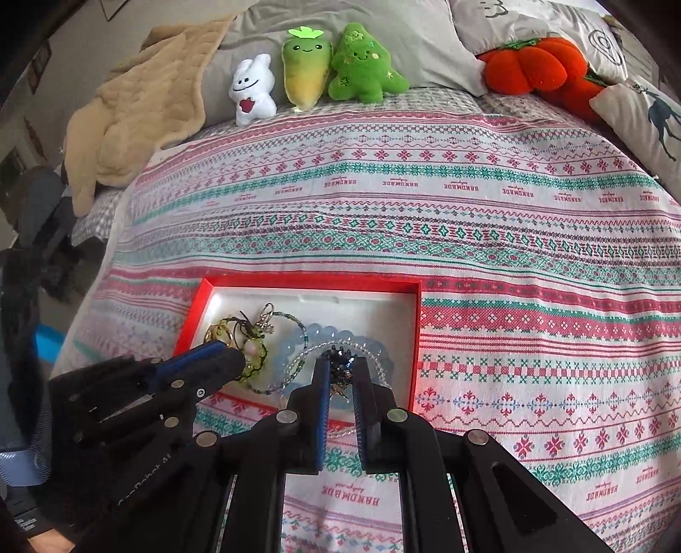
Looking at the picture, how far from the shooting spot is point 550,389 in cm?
14.4

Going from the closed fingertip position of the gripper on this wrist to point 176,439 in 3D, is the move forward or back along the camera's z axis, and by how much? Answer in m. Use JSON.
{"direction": "back", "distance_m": 0.058}

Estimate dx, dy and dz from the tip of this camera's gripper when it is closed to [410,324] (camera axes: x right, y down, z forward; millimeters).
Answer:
(43, -20, 34)

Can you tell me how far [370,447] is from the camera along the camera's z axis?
7.1cm

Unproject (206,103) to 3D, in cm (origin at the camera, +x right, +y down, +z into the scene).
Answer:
(-37.4, -54.3, 50.3)

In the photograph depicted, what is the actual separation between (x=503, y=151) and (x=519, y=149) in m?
0.032

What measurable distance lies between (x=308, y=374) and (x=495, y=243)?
0.207m

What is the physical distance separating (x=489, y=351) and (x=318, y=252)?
0.174 m

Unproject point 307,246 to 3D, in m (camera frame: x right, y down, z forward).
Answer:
(-0.033, -0.051, 0.250)

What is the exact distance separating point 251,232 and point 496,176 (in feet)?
0.974

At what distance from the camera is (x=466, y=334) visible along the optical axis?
189 mm

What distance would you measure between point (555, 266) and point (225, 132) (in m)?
0.711

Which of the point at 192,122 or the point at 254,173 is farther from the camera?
the point at 192,122

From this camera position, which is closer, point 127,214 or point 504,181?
point 504,181

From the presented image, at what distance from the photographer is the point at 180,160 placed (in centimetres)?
41.8

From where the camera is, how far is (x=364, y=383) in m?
0.100

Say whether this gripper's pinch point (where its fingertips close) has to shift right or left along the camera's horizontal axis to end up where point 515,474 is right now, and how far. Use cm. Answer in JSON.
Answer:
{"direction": "right", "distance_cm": 4.7}

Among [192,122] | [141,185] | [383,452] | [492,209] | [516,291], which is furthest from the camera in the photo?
[192,122]

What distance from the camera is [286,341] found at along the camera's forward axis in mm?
178

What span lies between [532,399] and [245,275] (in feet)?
0.801

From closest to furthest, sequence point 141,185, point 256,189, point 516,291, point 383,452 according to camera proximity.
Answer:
point 383,452
point 516,291
point 256,189
point 141,185

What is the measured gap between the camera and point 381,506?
0.138m

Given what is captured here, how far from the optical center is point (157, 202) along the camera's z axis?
416mm

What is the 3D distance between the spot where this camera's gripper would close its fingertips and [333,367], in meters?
0.028

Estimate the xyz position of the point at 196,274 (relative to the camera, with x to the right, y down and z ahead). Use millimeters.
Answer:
(-170, -28, 274)

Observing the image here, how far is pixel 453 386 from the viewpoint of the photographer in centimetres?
17.2

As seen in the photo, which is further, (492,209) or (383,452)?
(492,209)
